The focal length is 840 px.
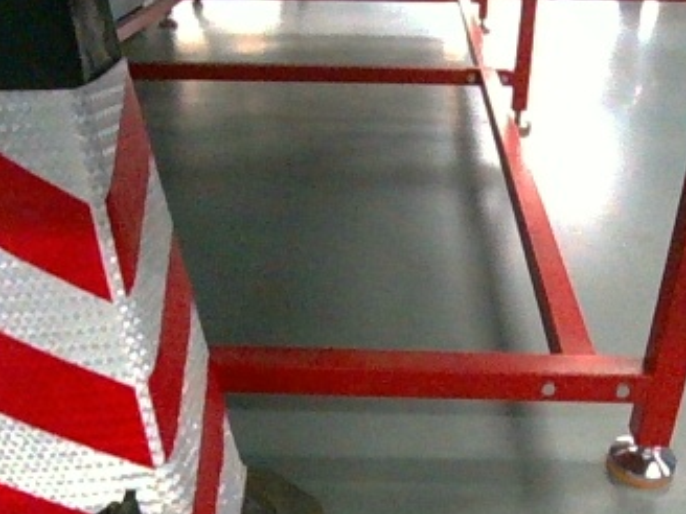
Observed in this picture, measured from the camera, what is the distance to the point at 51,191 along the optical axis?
0.52 metres

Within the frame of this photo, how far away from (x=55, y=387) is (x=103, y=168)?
0.501ft

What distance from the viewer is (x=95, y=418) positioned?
1.875ft

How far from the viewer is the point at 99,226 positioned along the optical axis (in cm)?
53.1

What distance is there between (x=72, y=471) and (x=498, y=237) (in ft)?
3.36

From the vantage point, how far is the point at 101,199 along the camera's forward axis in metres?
0.53

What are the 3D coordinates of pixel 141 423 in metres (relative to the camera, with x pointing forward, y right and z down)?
(0.573, -0.138, 0.115)

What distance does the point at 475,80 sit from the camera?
2256 millimetres

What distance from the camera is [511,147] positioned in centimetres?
146.0

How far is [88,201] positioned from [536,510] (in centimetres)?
58.7

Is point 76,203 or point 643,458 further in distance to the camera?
point 643,458

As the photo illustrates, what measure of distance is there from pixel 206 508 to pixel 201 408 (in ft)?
0.26

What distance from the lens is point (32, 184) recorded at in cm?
52.2

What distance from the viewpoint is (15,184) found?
1.712 ft

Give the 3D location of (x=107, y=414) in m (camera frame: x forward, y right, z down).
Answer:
(0.570, -0.160, 0.108)

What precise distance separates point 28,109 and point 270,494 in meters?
0.50

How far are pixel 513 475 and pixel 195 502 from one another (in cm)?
42.6

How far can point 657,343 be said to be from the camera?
84.2cm

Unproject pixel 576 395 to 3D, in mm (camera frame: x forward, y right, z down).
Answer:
(865, 247, 147)
